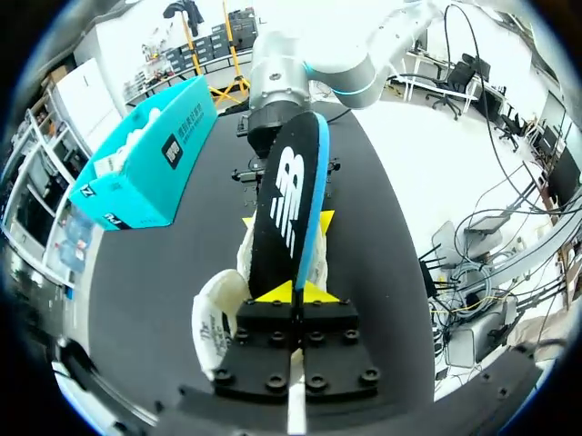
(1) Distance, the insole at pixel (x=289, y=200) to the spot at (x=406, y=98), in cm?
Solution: Approximately 310.3 cm.
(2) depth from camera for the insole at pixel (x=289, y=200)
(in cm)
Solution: Approximately 12.0 cm.
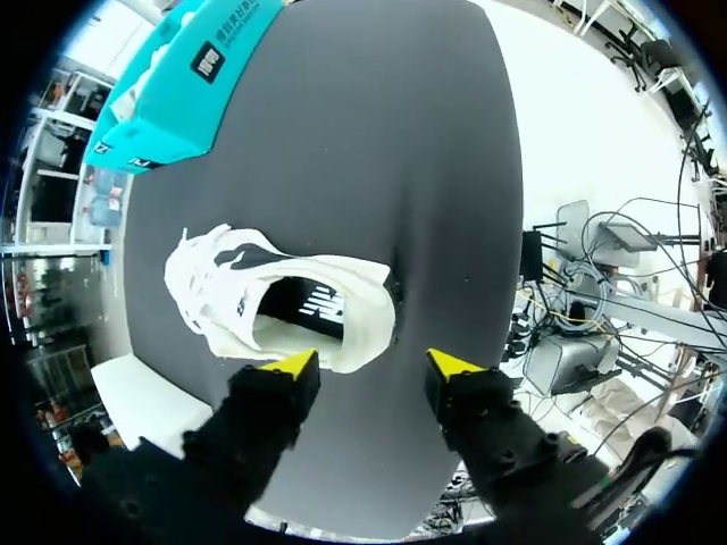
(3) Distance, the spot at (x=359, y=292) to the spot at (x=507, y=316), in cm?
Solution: Approximately 17.6 cm.
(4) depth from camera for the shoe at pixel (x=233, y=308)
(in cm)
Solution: Approximately 15.6 cm.
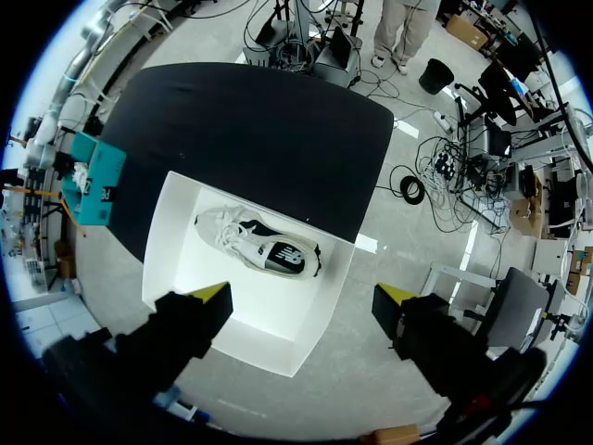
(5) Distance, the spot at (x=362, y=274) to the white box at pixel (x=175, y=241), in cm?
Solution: Approximately 110.0 cm.
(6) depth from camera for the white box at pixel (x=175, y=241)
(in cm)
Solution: Approximately 41.4 cm.
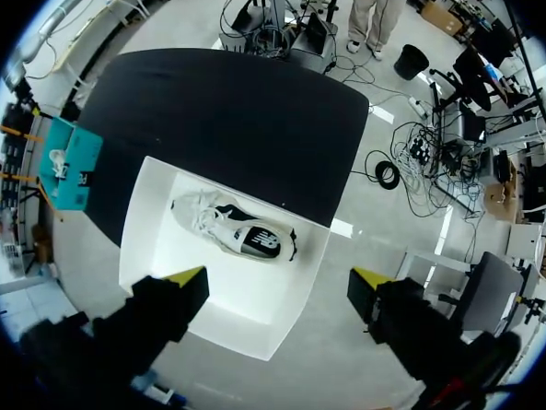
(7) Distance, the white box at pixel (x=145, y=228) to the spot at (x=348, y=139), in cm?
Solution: Approximately 54.1 cm.
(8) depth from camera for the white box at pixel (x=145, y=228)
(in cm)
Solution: Approximately 38.8 cm.
